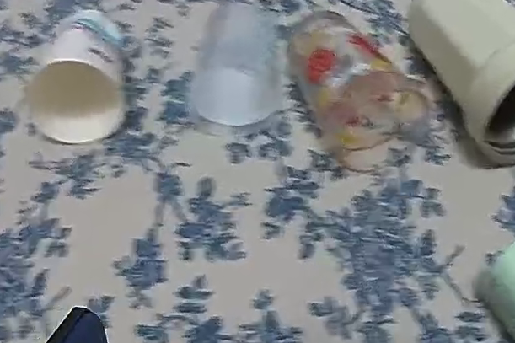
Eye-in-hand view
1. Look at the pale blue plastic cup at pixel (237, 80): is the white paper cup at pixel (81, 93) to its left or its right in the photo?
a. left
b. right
a
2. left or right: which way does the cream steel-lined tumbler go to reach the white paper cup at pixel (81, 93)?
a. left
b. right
a
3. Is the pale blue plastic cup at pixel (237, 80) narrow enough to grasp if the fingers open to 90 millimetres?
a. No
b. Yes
b
